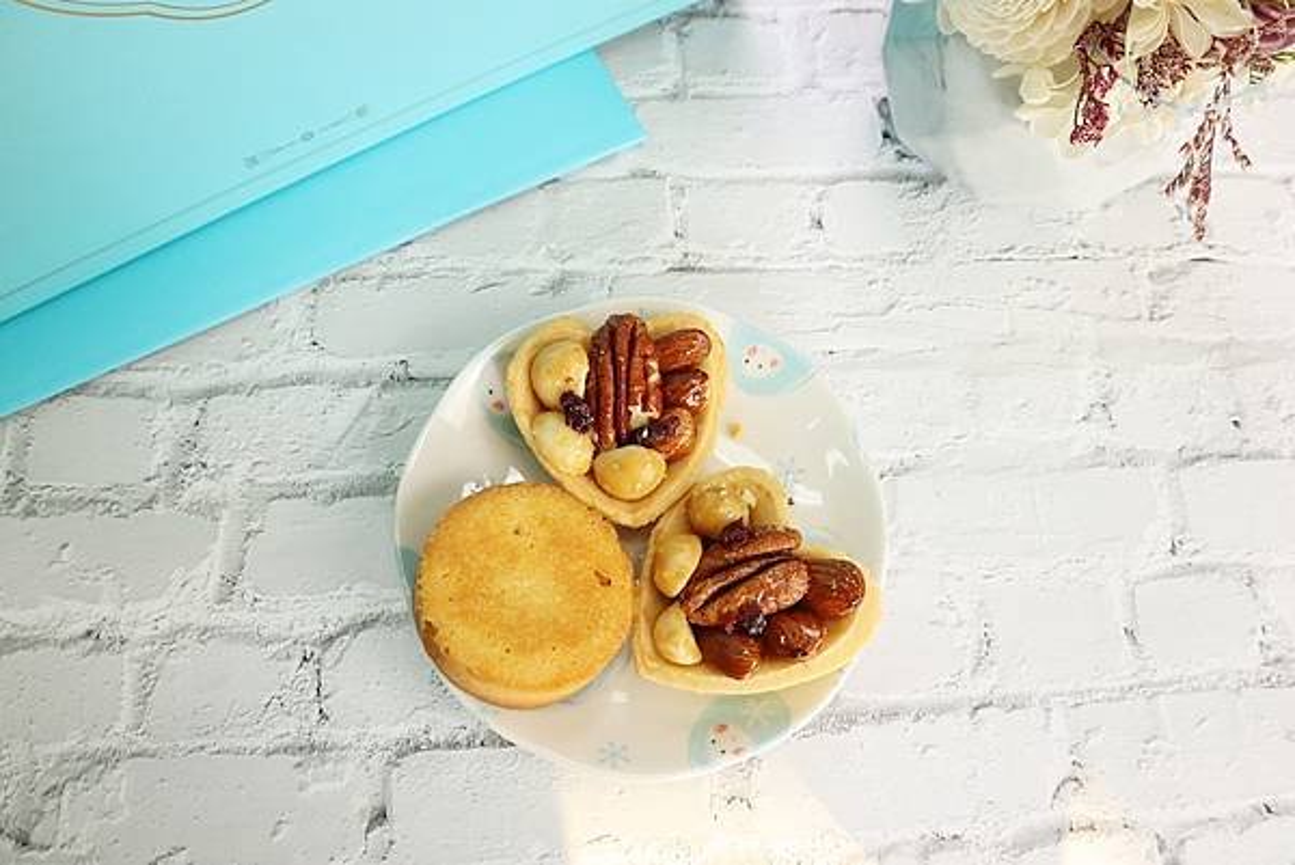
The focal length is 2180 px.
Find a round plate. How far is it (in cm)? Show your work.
Pixel: (750, 436)
Endpoints: (585, 764), (732, 320)
Apparent size = √((732 - 585)² + (764 - 320)²) = 468 px
Physical size ≈ 13.2 cm
Distance from the camera = focal length · physical size / apparent size = 2180 · 13.2 / 468 = 61.5 cm
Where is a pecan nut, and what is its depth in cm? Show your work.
Pixel: (603, 389)
Endpoints: (601, 328), (603, 449)
Apparent size = √((603 - 601)² + (449 - 328)²) = 121 px
Physical size ≈ 3.4 cm
Distance from the camera = focal length · physical size / apparent size = 2180 · 3.4 / 121 = 61.3 cm
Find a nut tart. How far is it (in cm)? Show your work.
Pixel: (745, 594)
Endpoints: (644, 561), (870, 633)
Apparent size = √((870 - 644)² + (633 - 561)²) = 237 px
Physical size ≈ 6.3 cm
Distance from the camera = focal length · physical size / apparent size = 2180 · 6.3 / 237 = 57.9 cm
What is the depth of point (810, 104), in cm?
70.2
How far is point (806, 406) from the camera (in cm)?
62.6
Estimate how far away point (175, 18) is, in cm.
57.9
